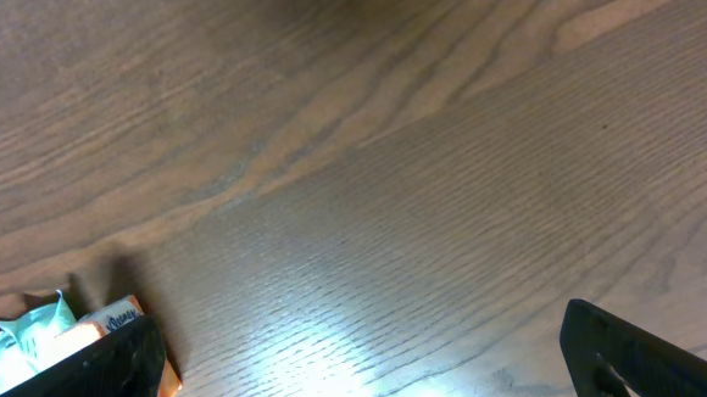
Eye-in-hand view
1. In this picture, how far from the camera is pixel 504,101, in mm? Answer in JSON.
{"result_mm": 263}
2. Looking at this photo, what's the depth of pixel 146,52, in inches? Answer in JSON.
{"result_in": 10.3}
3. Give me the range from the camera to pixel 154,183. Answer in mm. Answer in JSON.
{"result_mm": 266}
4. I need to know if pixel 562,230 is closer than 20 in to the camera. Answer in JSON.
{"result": true}
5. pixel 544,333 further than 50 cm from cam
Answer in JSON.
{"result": false}
